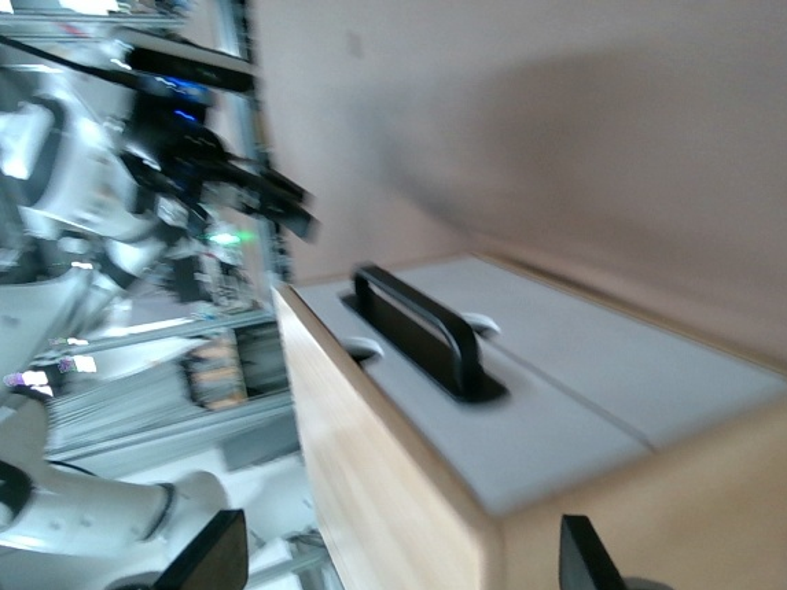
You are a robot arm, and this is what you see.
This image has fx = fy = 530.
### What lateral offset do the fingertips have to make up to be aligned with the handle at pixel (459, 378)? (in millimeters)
20 mm to the right.

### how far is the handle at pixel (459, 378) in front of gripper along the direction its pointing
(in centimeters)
10.0 cm.

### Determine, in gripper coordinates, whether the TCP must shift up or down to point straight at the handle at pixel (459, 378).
Up.

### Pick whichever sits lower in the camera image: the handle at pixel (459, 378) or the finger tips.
The finger tips.

